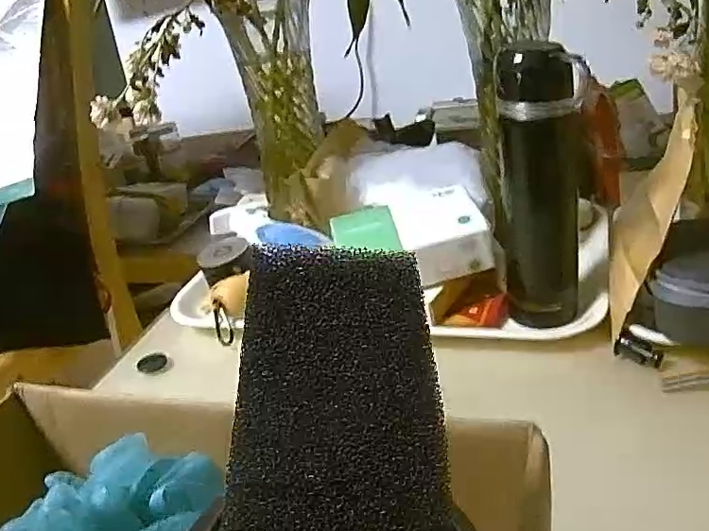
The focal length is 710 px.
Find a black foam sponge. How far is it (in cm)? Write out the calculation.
Location: (337, 447)
Edge pixels: (227, 479), (449, 476)
Apparent size = √((449 − 227)² + (479 − 476)²) = 222 px
Real size ≈ 3.5 cm
Depth = focal length × real size ÷ apparent size = 710 × 3.5 ÷ 222 = 11.2 cm
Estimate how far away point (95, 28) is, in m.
0.933
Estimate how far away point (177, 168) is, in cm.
130.0
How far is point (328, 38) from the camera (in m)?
1.237
